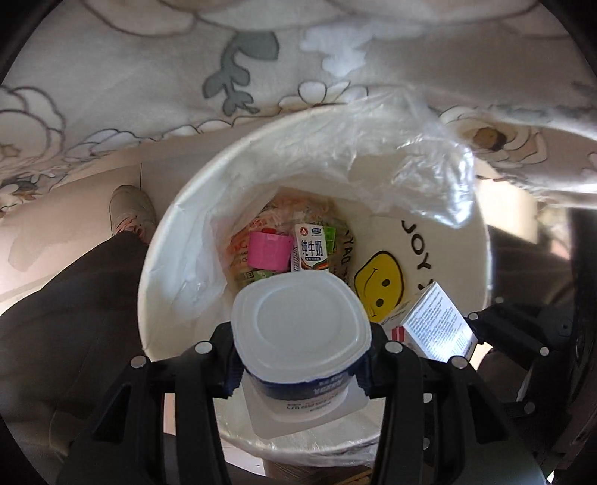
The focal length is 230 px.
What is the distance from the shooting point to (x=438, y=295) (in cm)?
11.7

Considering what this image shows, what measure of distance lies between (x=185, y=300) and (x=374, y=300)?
0.736 feet

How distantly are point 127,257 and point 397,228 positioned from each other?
12.31 inches

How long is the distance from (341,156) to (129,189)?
1.230 feet

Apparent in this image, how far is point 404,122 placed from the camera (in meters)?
0.084

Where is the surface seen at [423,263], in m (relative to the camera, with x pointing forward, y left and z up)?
(0.220, -0.131, -0.016)

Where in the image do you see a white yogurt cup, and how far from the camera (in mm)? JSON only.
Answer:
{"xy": [300, 332], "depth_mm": 70}

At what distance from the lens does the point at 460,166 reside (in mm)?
91

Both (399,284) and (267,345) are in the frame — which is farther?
(399,284)

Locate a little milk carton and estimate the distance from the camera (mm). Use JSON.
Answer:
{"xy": [312, 248], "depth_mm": 347}

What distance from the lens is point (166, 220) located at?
0.089 m

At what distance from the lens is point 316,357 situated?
6.2 cm

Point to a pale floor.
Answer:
(56,231)

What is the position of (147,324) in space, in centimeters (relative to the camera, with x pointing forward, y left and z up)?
(9.3, 7.9, -3.9)

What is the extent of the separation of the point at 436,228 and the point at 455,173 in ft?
0.362

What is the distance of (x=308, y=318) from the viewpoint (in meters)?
0.074

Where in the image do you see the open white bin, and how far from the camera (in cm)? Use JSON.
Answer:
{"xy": [164, 269], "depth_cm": 10.0}

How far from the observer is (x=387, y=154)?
88 mm

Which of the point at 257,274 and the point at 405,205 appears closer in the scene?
the point at 405,205

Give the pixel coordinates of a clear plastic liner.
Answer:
(403, 149)

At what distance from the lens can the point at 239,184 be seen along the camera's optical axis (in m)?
0.118

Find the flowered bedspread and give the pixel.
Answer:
[149, 67]

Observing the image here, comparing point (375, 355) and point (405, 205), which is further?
point (405, 205)
